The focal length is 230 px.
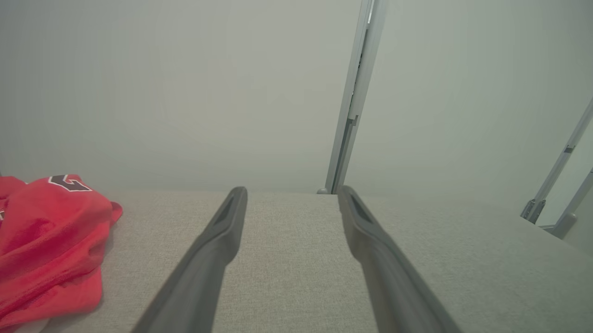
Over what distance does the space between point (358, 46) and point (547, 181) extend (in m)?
1.073

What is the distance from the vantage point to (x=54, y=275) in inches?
7.75

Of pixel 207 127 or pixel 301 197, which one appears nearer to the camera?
pixel 301 197

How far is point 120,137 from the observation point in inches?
23.71

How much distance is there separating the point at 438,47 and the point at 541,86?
469 millimetres

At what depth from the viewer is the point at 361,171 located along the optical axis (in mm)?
805

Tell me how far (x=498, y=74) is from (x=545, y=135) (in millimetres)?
390

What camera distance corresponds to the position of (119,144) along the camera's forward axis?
610mm

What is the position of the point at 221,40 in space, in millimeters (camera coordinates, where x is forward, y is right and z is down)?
(558, -189, -340)

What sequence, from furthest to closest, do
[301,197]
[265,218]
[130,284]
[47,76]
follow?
[47,76]
[301,197]
[265,218]
[130,284]

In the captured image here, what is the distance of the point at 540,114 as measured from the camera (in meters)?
0.816

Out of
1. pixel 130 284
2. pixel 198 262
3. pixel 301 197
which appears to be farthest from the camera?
pixel 301 197

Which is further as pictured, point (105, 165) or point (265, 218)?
point (105, 165)

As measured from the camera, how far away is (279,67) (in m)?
0.611

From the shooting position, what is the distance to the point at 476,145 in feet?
2.727

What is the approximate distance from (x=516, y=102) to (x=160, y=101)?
3.810ft

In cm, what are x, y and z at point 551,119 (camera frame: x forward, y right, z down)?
(83.1, 98.5, -22.7)

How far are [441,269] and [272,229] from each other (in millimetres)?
241

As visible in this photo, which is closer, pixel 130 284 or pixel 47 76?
pixel 130 284

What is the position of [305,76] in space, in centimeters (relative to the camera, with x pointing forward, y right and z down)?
(63.2, 2.2, -28.3)

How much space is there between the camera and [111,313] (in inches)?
7.99

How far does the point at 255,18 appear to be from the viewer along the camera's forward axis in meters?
0.552

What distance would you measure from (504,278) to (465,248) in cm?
6.3
